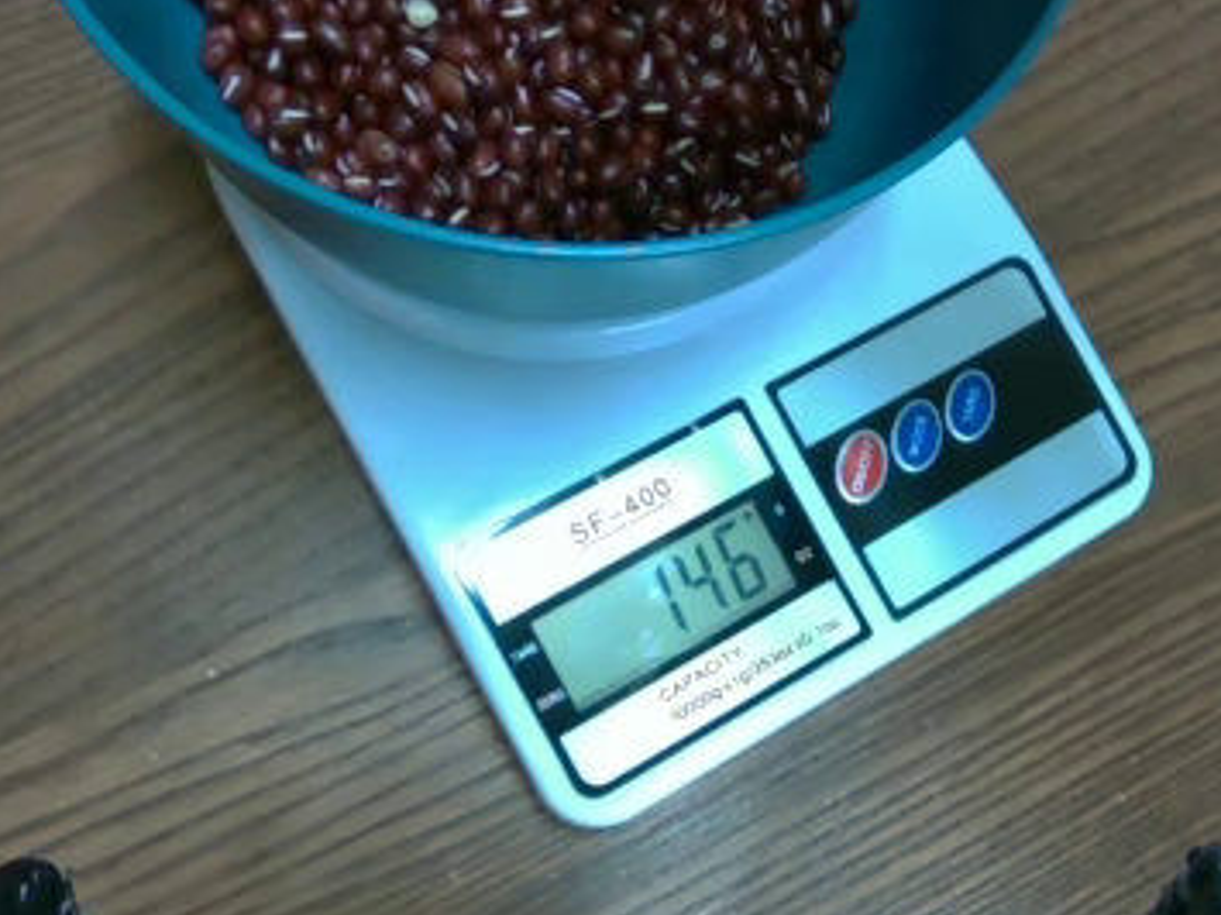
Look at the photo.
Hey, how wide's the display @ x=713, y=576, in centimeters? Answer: 2.1 cm
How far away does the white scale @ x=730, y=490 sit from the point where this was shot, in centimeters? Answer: 22.8 cm
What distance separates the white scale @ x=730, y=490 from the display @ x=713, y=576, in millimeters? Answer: 18 mm
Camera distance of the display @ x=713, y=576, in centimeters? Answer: 22.5 cm
